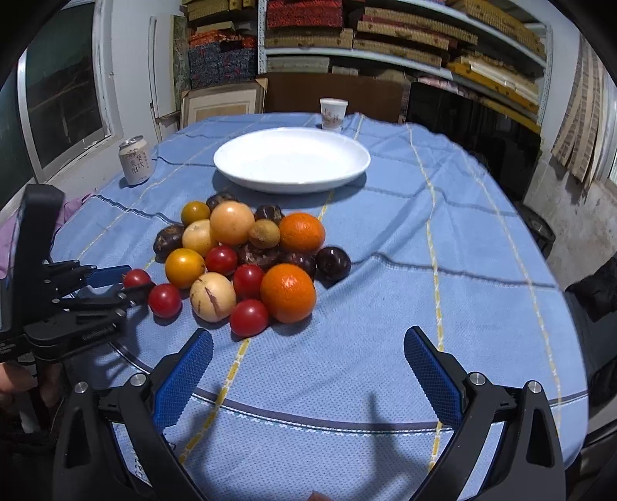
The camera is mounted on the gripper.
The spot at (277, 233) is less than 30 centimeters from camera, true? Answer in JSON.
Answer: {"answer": true}
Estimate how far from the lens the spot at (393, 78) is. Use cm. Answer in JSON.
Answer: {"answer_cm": 104.1}
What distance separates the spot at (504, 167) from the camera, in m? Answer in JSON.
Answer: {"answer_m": 1.046}
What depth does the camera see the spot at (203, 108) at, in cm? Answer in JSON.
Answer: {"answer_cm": 123.4}
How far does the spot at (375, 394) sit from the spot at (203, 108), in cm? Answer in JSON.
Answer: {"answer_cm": 174.9}
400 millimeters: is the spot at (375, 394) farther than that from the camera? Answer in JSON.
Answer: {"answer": false}
